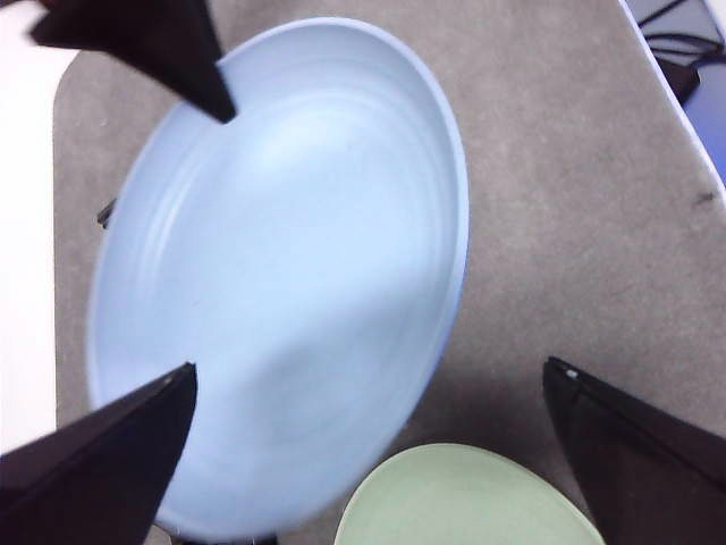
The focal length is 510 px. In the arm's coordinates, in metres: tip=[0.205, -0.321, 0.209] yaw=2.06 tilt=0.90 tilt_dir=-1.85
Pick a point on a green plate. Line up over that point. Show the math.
Green plate: at (442, 494)
Spot straight below the gripper: (425, 378)
Offset right in the picture ~ -0.114 m (measured parallel to the ground, though from here the point appears right of the landing spot)
Offset up in the picture ~ -0.069 m
Picture right, in the arm's axes = (cos(yaw), sin(yaw)) = (cos(2.06), sin(2.06)) = (-0.470, 0.883)
Picture up, in the arm's axes = (-sin(yaw), cos(yaw)) = (-0.883, -0.470)
Move = offset right * picture right + offset up * picture up = -0.114 * (-0.470, 0.883) + (-0.069) * (-0.883, -0.470) = (0.115, -0.068) m
Target = tip + move = (0.205, -0.321) + (0.115, -0.068) = (0.320, -0.389) m
Length of the move = sqrt(0.115**2 + (-0.068)**2) = 0.134 m
Lined up before the move (within 0.02 m)? 0.134 >= 0.02, so no
